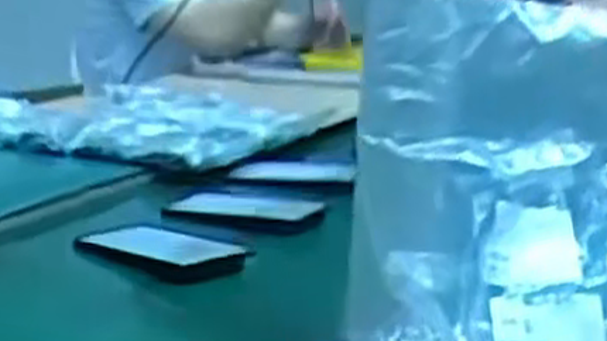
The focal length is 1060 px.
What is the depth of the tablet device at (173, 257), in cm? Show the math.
Edges: (78, 236), (237, 272)
Physical size ≈ 11.7 cm
Size in pixels = √((237 − 78)² + (272 − 236)²) = 163 px
Distance = focal length × physical size / size in pixels = 1060 × 11.7 / 163 = 76.1 cm
